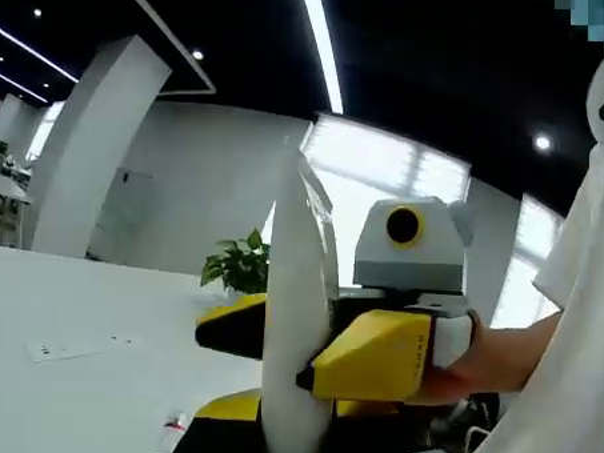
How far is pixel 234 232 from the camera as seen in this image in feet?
8.883

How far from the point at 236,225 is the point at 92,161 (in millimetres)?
1585

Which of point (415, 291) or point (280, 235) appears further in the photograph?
point (415, 291)

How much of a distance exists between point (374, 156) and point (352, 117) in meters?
0.512

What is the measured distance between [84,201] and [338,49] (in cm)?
267.0

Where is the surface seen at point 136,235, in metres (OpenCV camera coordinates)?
(-1.907, 0.055, 2.867)

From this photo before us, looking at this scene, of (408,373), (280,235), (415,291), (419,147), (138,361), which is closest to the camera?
(408,373)

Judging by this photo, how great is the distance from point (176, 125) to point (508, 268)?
4106mm

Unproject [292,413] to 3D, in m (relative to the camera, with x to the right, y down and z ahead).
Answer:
(-0.002, 0.057, 0.073)

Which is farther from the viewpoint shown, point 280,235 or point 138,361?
point 138,361

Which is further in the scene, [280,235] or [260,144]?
[260,144]

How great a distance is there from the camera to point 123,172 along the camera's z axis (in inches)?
114.78

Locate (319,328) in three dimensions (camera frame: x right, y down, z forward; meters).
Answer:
(0.005, 0.030, 0.080)

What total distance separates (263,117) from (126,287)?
8.430 ft

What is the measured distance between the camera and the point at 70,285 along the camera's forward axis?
59.8 cm

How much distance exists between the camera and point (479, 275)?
7.547 ft

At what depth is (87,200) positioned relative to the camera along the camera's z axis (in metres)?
2.113

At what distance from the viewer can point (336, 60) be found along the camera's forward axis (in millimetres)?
1858

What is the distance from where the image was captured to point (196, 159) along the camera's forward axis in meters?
2.972

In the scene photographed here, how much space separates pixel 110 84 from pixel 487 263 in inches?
154.10

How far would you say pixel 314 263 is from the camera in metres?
0.087

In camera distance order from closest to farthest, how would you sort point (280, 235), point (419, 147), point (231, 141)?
point (280, 235) → point (419, 147) → point (231, 141)

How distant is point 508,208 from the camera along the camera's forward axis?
95.25 inches
